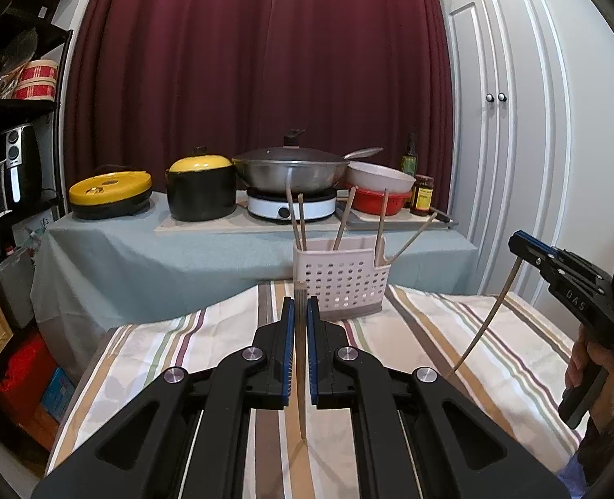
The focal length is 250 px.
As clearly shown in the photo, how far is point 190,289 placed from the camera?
542mm

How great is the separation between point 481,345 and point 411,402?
0.47 metres

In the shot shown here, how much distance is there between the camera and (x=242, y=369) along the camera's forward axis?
6.9 cm

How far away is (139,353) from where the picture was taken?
0.34 m

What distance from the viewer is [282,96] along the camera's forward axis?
0.86 meters

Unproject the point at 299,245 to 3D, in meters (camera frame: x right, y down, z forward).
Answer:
(-0.012, -0.008, 0.418)

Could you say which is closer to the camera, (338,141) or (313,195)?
(313,195)

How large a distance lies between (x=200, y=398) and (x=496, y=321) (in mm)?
619

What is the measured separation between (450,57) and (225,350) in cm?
140.3

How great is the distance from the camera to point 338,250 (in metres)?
0.42

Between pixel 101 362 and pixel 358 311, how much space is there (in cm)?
49.9

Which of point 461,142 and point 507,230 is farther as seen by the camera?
point 461,142

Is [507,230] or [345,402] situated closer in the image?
[345,402]

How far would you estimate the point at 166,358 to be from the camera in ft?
1.12

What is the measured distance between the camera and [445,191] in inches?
37.95

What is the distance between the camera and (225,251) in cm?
57.0

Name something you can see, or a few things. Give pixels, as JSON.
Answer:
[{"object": "chopstick", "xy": [300, 387]}]

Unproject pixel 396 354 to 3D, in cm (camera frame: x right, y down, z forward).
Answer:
(15.4, 18.1, 38.8)
